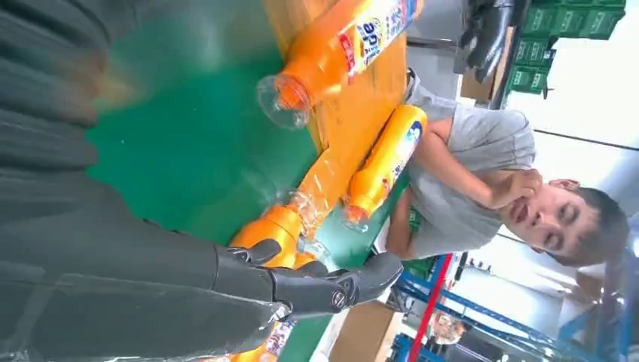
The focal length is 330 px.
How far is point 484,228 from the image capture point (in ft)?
2.780

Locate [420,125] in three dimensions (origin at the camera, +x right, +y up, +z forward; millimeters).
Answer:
(204, 117, 659)

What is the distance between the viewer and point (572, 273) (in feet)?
12.442

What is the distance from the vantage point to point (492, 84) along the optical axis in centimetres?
120.3

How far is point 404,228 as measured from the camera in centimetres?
95.7

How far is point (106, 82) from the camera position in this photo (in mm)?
231

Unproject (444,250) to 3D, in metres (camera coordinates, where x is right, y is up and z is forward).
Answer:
(0.358, -0.191, 0.935)

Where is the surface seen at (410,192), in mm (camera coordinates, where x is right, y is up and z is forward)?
(264, -27, 954)

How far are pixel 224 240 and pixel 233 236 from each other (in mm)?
15

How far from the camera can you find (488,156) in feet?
2.618

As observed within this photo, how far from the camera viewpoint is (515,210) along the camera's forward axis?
73.4cm

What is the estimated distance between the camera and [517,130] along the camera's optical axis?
0.760m

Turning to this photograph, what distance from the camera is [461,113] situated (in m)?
0.780
